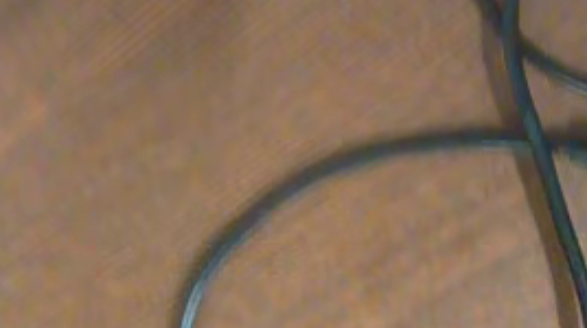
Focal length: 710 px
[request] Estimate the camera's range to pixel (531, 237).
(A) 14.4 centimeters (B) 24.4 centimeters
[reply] B
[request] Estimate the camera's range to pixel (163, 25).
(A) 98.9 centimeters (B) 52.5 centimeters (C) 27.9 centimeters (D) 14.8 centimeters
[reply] C
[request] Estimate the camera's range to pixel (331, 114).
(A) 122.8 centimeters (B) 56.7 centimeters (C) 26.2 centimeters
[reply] C
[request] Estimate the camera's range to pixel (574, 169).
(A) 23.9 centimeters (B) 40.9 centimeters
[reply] A
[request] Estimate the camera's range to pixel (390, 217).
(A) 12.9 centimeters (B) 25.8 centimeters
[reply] B
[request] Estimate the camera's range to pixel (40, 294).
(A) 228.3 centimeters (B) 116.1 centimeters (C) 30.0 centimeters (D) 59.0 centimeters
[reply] C
